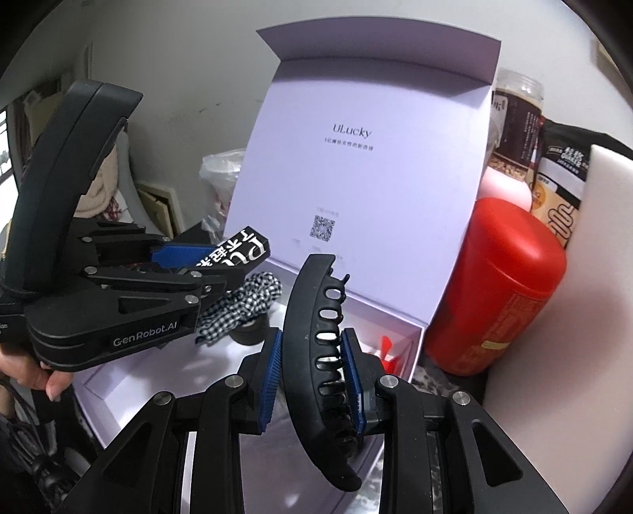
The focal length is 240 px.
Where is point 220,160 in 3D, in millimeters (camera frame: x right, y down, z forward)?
(-106, -127, 249)

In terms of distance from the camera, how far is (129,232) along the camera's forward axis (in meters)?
0.137

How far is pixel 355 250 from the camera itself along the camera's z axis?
196 mm

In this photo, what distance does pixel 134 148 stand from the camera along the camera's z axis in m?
0.758

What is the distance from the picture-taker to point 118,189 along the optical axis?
615 millimetres

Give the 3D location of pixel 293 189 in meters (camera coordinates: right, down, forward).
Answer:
(-0.017, -0.073, 0.213)

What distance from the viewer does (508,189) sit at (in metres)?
0.176

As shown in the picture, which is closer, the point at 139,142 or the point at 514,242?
the point at 514,242

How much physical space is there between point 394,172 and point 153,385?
28.7 cm

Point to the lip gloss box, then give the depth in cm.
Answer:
(237, 253), 17.6 cm

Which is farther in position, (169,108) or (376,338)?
(169,108)

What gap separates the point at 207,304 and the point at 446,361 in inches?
8.40

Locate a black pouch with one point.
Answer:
(561, 185)

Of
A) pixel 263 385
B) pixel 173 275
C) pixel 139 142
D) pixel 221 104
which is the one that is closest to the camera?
pixel 263 385

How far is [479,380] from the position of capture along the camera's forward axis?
0.192 m

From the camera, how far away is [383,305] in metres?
0.192

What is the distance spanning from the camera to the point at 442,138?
0.498ft

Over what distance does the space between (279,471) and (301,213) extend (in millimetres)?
216

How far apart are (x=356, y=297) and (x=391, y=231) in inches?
2.44
